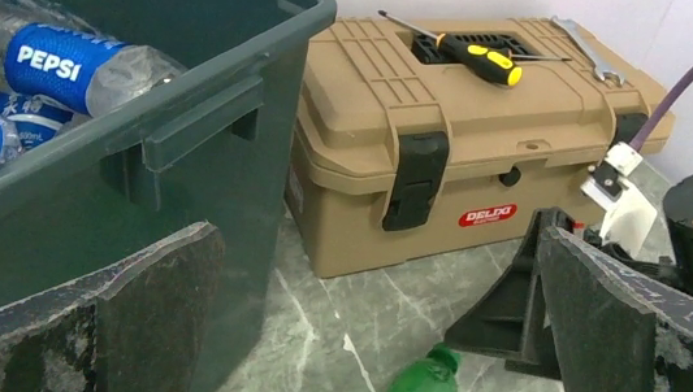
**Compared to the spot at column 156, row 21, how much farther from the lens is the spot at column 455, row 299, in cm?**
approx. 19.4cm

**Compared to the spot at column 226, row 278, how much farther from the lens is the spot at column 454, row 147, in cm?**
approx. 11.3cm

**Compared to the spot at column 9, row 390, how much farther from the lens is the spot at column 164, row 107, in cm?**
approx. 17.0cm

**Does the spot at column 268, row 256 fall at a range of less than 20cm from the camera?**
no

